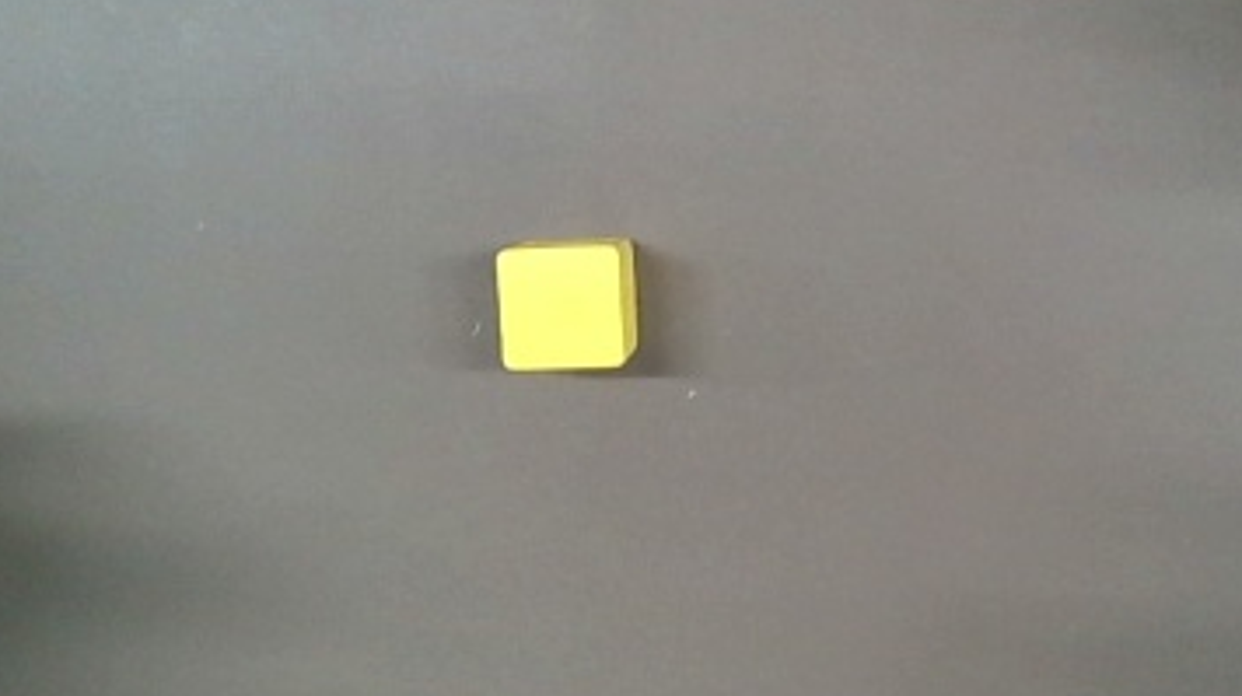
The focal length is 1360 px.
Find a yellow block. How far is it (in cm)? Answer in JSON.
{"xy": [561, 288], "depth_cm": 54.3}
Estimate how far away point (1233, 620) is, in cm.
60.4
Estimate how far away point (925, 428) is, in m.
0.598
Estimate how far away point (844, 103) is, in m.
0.584
